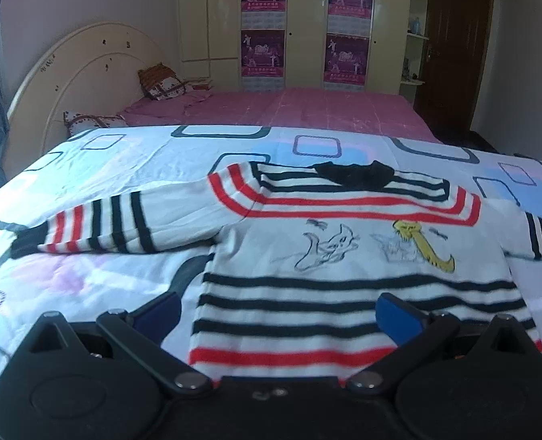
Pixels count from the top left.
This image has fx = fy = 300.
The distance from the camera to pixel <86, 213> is 17 inches.
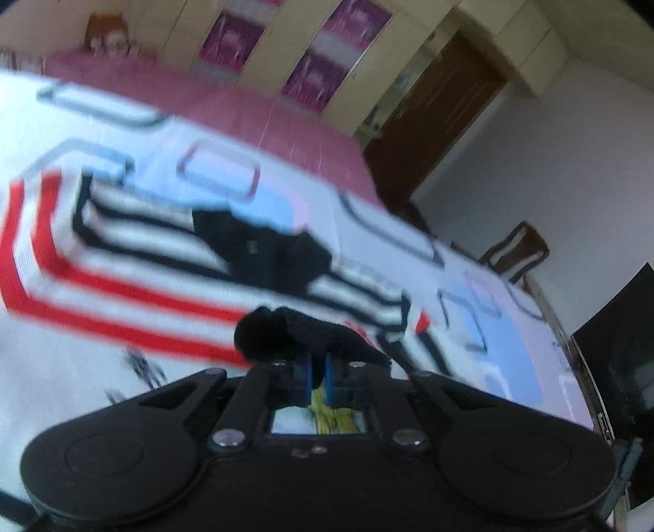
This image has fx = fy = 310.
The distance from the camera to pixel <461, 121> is 111 inches.
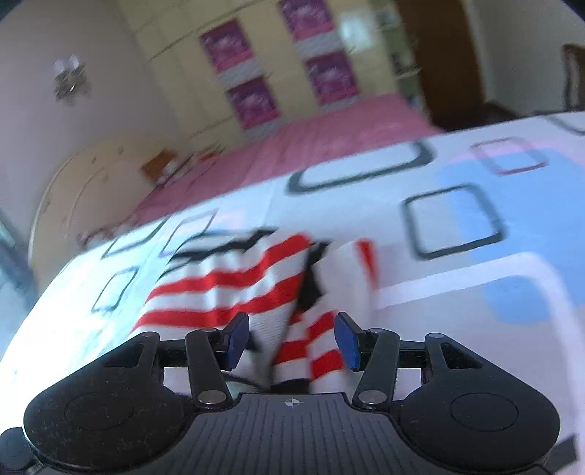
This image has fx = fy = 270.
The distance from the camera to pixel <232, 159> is 72 inches.
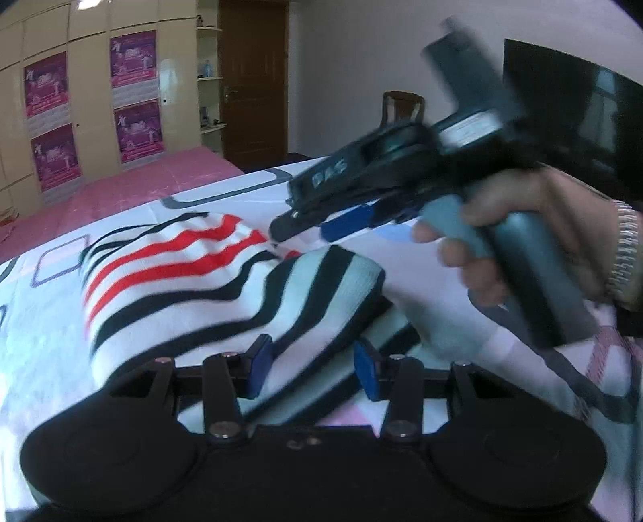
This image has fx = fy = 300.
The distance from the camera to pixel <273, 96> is 116 inches.
